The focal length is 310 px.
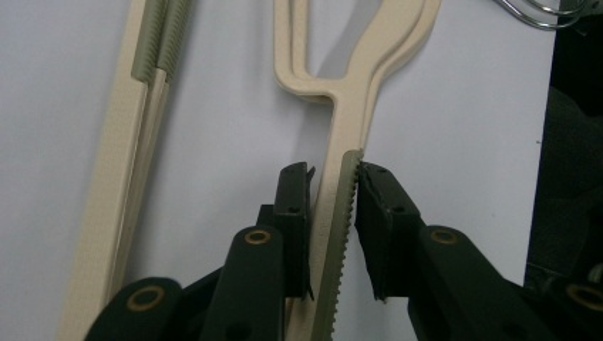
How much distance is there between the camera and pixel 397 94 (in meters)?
0.134

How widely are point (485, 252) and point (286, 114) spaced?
93 mm

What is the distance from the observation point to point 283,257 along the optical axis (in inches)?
2.54

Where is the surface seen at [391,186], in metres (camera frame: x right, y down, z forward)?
(0.024, 0.004, 0.080)

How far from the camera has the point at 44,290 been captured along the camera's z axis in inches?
3.76

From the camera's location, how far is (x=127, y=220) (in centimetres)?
8.6

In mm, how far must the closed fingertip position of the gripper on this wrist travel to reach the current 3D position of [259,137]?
34

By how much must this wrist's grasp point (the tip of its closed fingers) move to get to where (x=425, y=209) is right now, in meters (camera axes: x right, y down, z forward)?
(0.038, 0.009, 0.005)

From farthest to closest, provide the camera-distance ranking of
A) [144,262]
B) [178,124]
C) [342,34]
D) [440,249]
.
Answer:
[342,34] > [178,124] > [144,262] > [440,249]

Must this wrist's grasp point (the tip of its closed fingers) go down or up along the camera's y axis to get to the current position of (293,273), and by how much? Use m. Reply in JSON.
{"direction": "down", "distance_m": 0.018}

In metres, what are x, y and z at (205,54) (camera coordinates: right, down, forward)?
(-0.040, -0.049, 0.130)

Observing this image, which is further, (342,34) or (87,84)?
(342,34)

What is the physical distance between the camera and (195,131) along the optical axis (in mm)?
118

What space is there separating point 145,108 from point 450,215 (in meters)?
0.115

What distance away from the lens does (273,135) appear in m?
0.121

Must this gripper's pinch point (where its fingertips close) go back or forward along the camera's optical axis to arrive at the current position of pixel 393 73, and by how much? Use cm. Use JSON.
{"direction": "forward", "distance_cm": 2.4}

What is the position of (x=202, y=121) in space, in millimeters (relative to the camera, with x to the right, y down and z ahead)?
(-38, -19, 120)

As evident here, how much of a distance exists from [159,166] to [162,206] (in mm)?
15

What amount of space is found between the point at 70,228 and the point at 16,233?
0.053 feet

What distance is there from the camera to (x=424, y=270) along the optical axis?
6.2 centimetres

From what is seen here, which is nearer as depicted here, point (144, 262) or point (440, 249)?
point (440, 249)

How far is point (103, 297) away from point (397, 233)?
74 millimetres

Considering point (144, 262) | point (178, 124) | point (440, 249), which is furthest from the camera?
point (178, 124)

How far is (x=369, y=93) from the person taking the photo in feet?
0.333

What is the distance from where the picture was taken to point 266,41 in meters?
0.135

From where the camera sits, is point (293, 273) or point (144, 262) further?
point (144, 262)

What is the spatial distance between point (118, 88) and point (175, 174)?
0.034m
